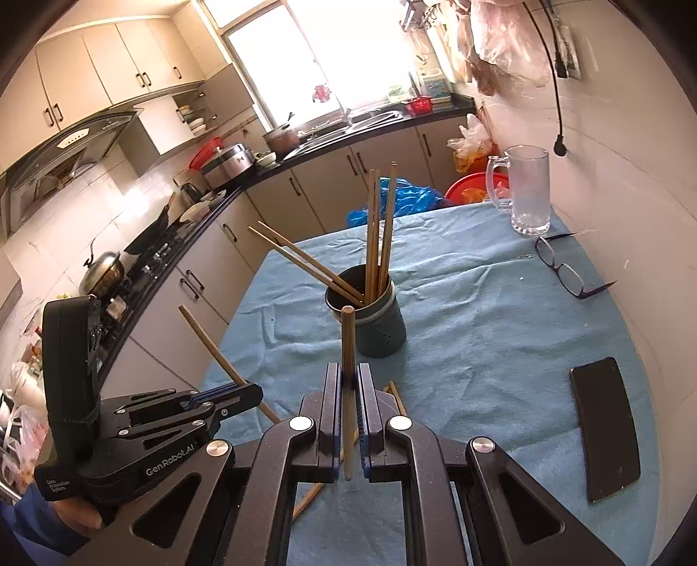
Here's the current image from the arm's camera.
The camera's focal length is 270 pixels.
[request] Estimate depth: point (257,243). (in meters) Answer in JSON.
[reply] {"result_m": 1.591}
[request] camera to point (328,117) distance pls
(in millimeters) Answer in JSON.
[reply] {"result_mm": 1645}
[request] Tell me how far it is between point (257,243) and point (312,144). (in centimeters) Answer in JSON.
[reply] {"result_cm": 71.4}
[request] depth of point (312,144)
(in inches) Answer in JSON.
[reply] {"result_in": 57.0}
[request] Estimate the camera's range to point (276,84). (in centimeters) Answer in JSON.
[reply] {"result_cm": 145.6}
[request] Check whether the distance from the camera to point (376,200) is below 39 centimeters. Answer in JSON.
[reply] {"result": true}
